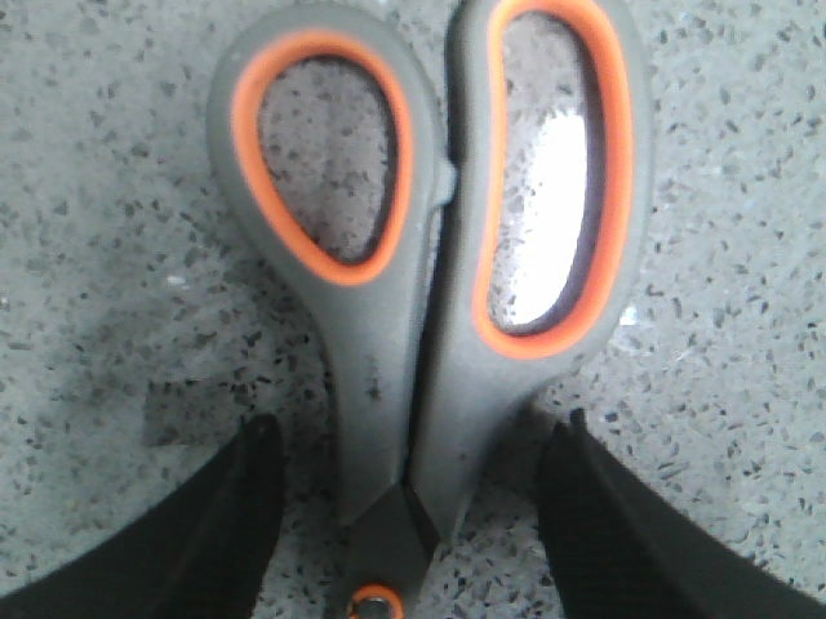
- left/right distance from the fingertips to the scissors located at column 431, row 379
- 0.4cm to the right
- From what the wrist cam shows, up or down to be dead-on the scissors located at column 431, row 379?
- Up
